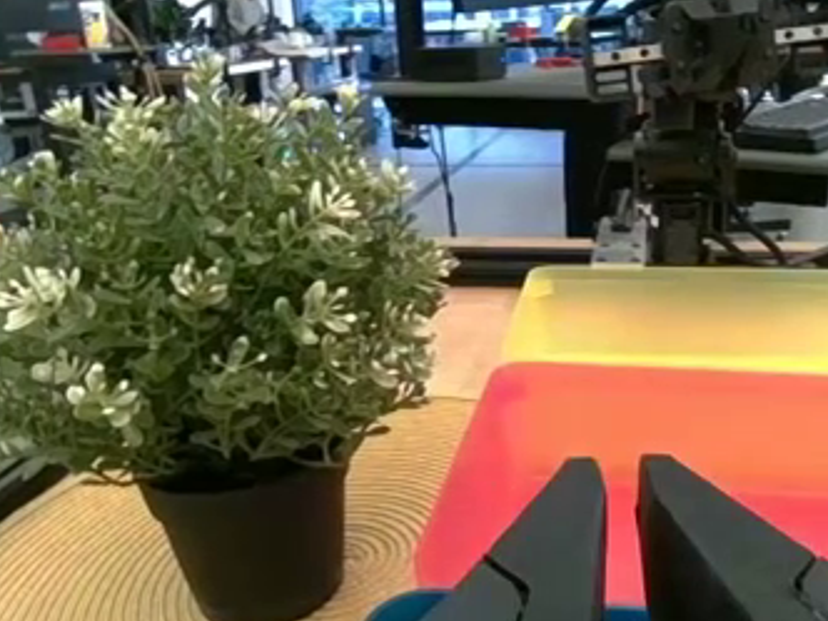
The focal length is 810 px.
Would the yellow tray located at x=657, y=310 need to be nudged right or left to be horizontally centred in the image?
Left.
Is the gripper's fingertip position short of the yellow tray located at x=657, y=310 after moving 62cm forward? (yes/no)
No.
